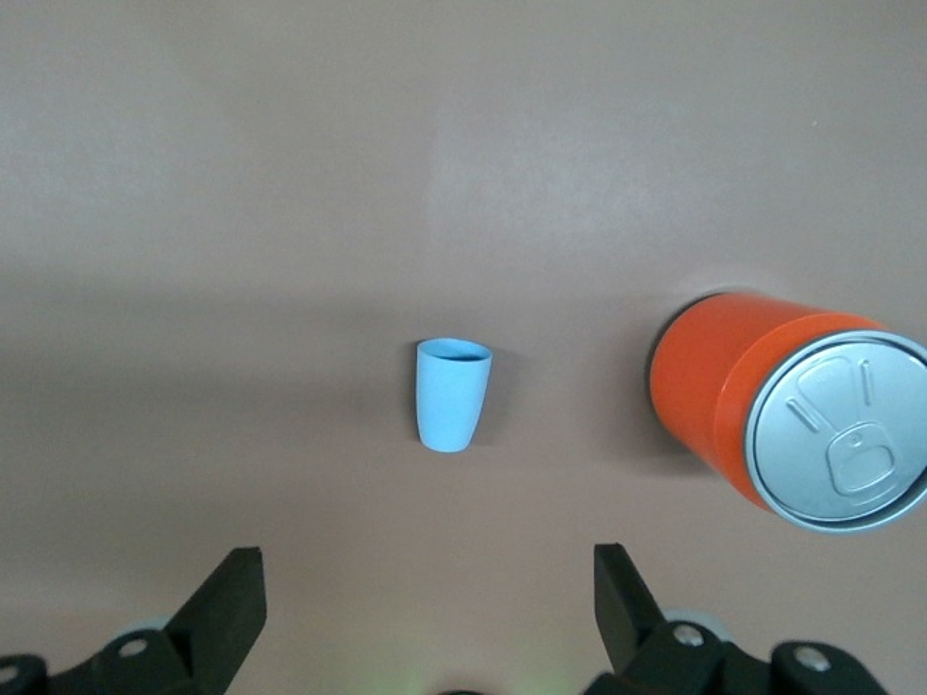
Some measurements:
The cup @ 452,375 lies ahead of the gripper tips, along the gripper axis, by 15.7 inches.
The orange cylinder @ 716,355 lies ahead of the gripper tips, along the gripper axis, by 12.8 inches.
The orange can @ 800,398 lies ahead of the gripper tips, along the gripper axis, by 9.9 inches.
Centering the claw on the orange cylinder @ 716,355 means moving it 9.1 inches right and 0.7 inches up.
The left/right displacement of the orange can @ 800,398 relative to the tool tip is 10.4 inches right.
